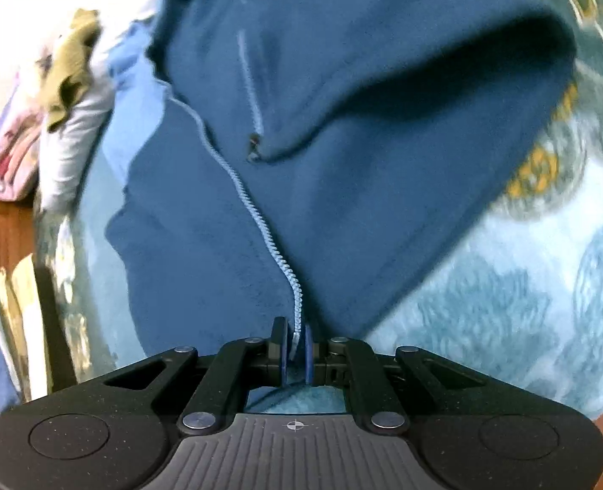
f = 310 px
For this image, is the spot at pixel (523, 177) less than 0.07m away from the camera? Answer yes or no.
no

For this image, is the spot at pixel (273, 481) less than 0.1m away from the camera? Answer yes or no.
yes

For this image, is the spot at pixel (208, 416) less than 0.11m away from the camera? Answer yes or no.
yes

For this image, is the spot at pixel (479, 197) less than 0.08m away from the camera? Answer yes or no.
no

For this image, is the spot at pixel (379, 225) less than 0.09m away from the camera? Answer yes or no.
no

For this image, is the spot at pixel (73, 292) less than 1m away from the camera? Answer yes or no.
yes

